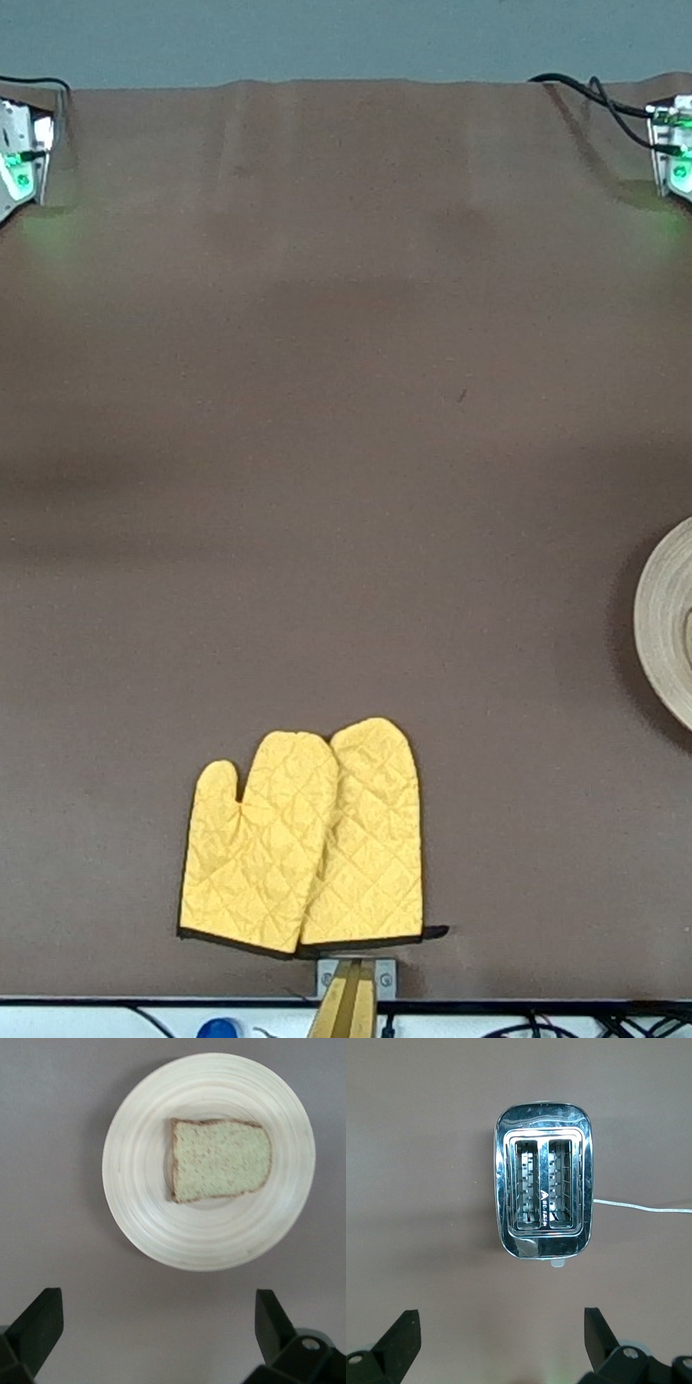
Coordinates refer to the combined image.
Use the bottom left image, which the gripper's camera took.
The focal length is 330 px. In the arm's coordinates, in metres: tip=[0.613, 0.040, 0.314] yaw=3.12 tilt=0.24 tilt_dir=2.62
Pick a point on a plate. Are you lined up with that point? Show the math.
Plate: pixel (143, 1207)
Where the gripper would land: (125, 1189)
Error right in the picture ≈ 0.025 m
Error up in the picture ≈ -0.029 m
Picture right, in the arm's axes = (cos(yaw), sin(yaw)) = (cos(3.12), sin(3.12)) = (-1.000, 0.022)
Picture up, in the arm's axes = (-sin(yaw), cos(yaw)) = (-0.022, -1.000)
Move = error right × picture right + error up × picture up = 0.025 × (-1.000, 0.022) + (-0.029) × (-0.022, -1.000) = (-0.024, 0.030) m
Goal = tip + move = (0.613, 0.040) + (-0.024, 0.030) = (0.589, 0.070) m
Length of the move = √((-0.024)² + 0.030²) = 0.038 m
Lined up (within 0.02 m)? 0.038 ≥ 0.02, so no
